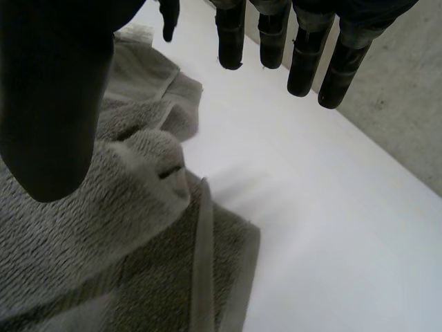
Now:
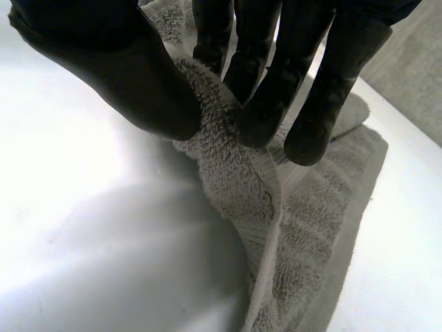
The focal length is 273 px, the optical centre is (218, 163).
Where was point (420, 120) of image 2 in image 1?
[343, 108]
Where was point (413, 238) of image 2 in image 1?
[320, 207]
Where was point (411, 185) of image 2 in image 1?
[327, 165]
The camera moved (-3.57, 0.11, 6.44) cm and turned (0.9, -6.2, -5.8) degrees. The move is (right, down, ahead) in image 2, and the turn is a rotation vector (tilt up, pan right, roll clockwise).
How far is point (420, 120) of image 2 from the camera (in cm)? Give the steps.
Match in image 1: (343, 108)
Lens distortion: small
Corrected for the turn = (343, 108) rotated by (-0.9, 6.2, 5.8) degrees = (385, 124)
Shift in x = 385 - 420 = -35 px
Pixels from centre = 385 - 218 = 167 px
Depth = (focal length × move right - pixels from centre × move ahead) / shift = (273 × (-3.57) - 167 × 6.44) / (-35) = (-974.61 - 1075.48) / (-35) = -2050.09 / (-35) = 58.6 cm
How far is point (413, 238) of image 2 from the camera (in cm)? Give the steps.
Match in image 1: (320, 207)
Lens distortion: small
Corrected for the turn = (320, 207) rotated by (-0.9, 6.2, 5.8) degrees = (350, 226)
Shift in x = 350 - 413 = -63 px
Pixels from centre = 350 - 218 = 132 px
Depth = (focal length × move right - pixels from centre × move ahead) / shift = (273 × (-3.57) - 132 × 6.44) / (-63) = (-974.61 - 850.08) / (-63) = -1824.69 / (-63) = 29.0 cm
